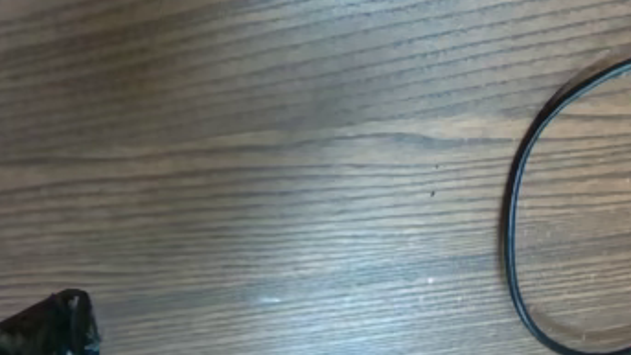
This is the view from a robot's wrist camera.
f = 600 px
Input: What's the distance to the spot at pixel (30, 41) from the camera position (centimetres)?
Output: About 25.4 centimetres
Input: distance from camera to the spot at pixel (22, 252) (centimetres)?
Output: About 28.5 centimetres
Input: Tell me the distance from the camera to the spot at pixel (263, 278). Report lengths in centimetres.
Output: About 29.7 centimetres
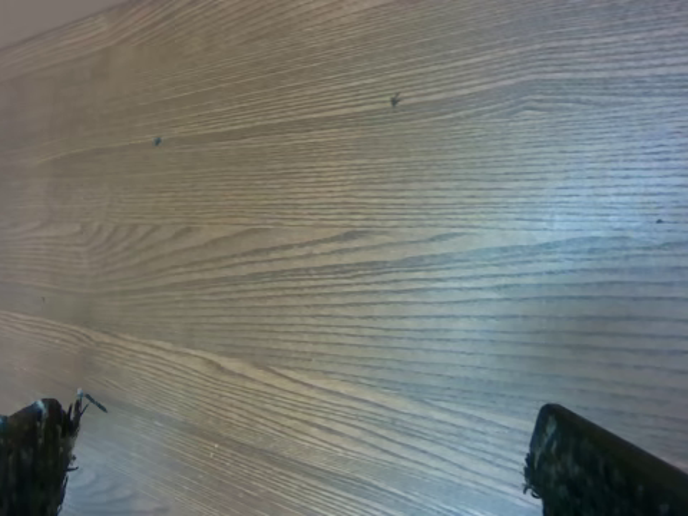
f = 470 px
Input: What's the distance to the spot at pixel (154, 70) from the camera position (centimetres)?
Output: About 48.6 centimetres
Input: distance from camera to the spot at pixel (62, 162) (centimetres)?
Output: About 55.9 centimetres
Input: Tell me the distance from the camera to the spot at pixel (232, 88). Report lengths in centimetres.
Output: About 43.3 centimetres
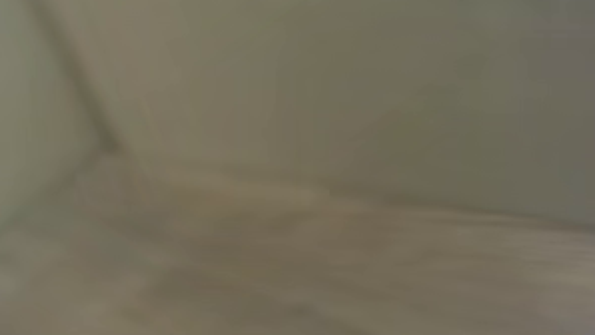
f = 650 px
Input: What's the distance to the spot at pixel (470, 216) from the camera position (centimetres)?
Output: About 63.9 centimetres
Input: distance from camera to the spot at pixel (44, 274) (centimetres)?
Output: About 83.1 centimetres
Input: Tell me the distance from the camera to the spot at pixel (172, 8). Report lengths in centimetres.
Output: About 75.5 centimetres
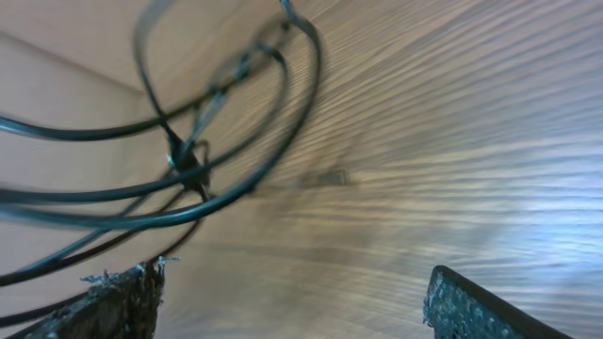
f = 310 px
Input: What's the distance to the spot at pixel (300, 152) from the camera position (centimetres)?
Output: About 35.0 centimetres
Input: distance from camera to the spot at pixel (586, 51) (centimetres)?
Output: About 18.1 centimetres
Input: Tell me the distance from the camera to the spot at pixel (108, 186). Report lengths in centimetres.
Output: About 92.3 centimetres
